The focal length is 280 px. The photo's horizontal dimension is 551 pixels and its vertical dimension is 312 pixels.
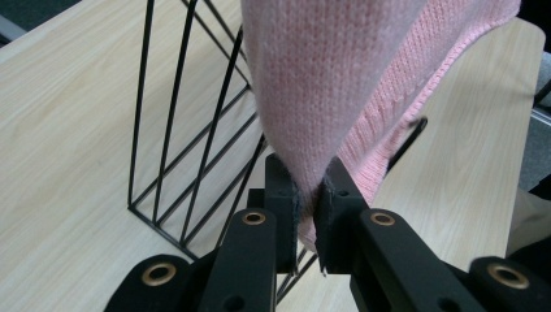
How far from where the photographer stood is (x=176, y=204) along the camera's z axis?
27.0 centimetres

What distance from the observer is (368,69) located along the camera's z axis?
6.9cm

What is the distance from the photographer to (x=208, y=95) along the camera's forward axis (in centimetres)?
33.8

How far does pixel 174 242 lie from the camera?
0.25 metres

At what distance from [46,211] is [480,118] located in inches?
19.99

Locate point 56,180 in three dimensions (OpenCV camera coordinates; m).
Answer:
(-0.212, 0.024, 0.271)

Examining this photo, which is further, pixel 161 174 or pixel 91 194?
pixel 91 194

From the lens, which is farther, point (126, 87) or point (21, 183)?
point (126, 87)

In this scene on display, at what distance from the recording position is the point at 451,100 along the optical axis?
38.0cm

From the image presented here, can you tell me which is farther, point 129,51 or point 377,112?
point 129,51

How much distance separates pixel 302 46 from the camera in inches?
2.62

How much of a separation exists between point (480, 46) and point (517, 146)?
0.601 ft

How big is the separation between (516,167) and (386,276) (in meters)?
0.40

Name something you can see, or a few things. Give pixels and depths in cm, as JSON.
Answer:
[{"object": "pink knit cloth", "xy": [338, 72], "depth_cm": 6.8}]

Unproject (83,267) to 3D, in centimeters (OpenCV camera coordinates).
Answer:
(-16.3, 9.6, 23.9)

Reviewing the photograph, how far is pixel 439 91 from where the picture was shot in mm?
385

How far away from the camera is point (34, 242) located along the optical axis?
9.61 inches

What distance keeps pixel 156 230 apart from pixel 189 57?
221 millimetres
